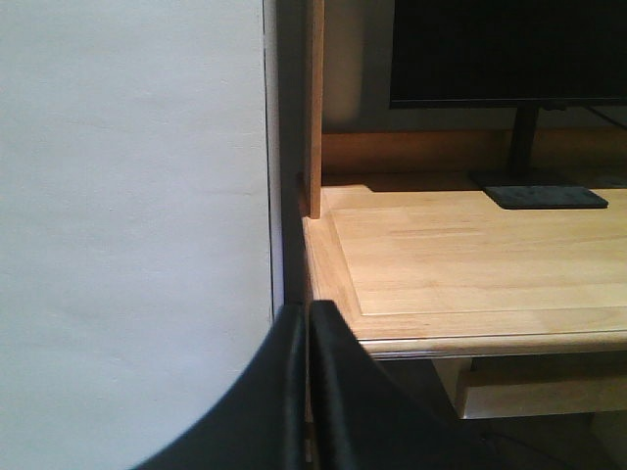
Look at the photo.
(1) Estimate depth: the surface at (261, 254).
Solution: 0.762m.
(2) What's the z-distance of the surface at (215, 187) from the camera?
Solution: 0.716m.
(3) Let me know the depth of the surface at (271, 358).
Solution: 0.089m.
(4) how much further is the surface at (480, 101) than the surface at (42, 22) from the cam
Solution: 0.166m.
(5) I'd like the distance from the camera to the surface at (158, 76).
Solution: 0.651m.
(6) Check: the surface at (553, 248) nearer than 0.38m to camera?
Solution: No.
